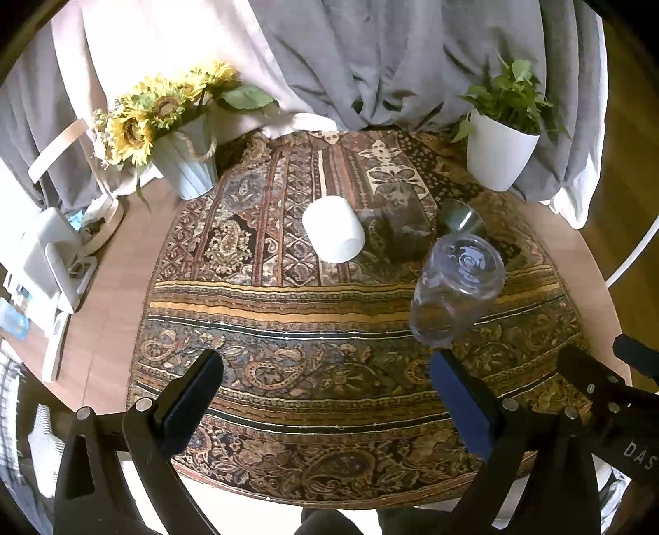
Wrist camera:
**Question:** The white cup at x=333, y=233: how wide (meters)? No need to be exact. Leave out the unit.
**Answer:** 0.06

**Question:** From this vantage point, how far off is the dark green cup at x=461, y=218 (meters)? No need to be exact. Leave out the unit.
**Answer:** 0.29

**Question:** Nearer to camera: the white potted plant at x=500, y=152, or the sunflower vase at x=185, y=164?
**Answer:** white potted plant

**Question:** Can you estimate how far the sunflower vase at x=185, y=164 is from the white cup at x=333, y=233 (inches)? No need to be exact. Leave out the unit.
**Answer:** 13

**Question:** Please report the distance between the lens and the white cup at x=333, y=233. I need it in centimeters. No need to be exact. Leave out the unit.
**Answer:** 29

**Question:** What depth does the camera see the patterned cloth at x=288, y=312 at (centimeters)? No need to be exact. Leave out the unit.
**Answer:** 29

